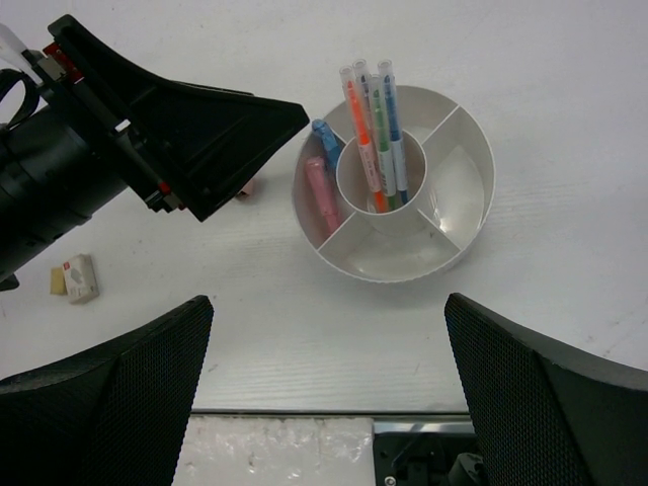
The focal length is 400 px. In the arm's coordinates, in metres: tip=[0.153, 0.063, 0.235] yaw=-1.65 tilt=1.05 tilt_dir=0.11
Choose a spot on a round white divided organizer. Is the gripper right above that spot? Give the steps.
Round white divided organizer: pixel (406, 243)
Spot straight below the gripper: (410, 302)
Offset right in the picture ≈ 0.003 m
Offset up in the picture ≈ 0.049 m
Picture right, in the arm's axes = (cos(yaw), sin(yaw)) = (cos(-1.65), sin(-1.65)) = (-0.079, -0.997)
Picture up, in the arm's axes = (-sin(yaw), cos(yaw)) = (0.997, -0.079)
Move = offset right × picture right + offset up × picture up = 0.003 × (-0.079, -0.997) + 0.049 × (0.997, -0.079) = (0.049, -0.007) m
Goal = tip + move = (0.153, 0.063) + (0.049, -0.007) = (0.202, 0.056) m
Distance to move = √(0.049² + (-0.007)²) = 0.049 m
Lined up (within 0.02 m)? 0.049 ≥ 0.02, so no
